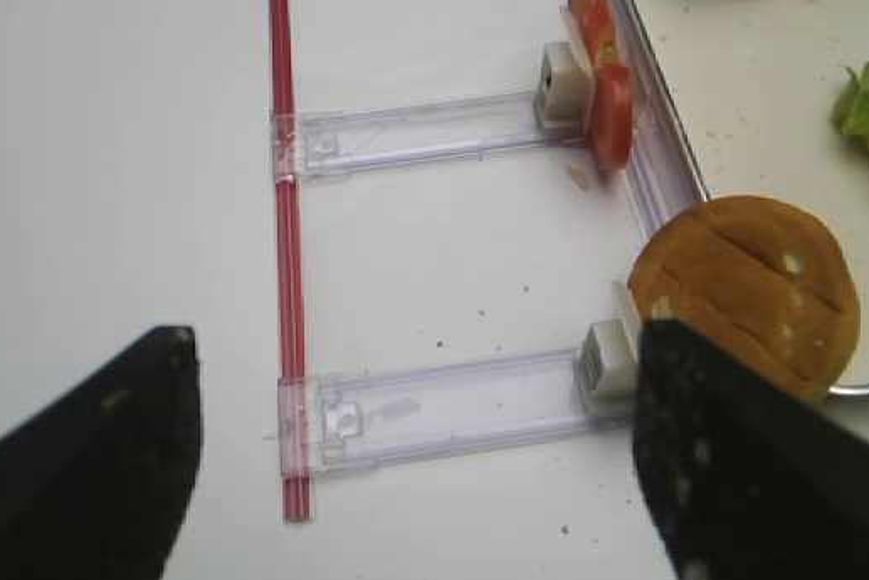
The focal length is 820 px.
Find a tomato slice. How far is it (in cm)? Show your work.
Pixel: (614, 103)
Edges: (609, 170), (613, 65)
Size in the image = sqrt((613 - 609)^2 + (170 - 65)^2) = 105 px
True size ≈ 4.6 cm
Distance from the camera = focal length * true size / size in the image = 820 * 4.6 / 105 = 35.9 cm
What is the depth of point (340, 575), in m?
0.300
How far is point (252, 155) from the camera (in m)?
0.407
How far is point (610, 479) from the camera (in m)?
0.314
